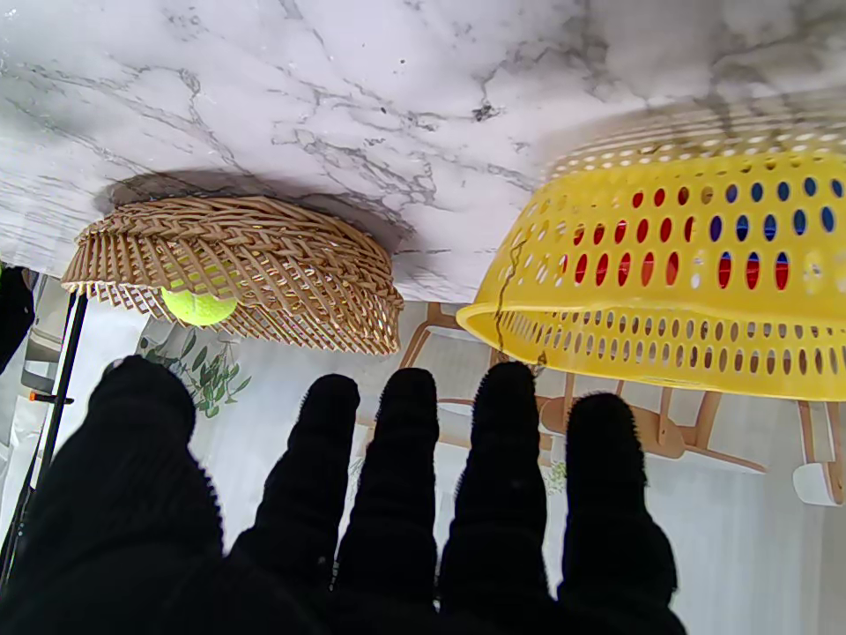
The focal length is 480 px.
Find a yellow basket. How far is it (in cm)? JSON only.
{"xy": [708, 282], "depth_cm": 14.3}
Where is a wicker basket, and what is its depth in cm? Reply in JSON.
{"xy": [233, 265], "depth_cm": 27.8}
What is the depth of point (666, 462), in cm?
61.8
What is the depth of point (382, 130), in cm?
20.6
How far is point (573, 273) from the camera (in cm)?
16.8
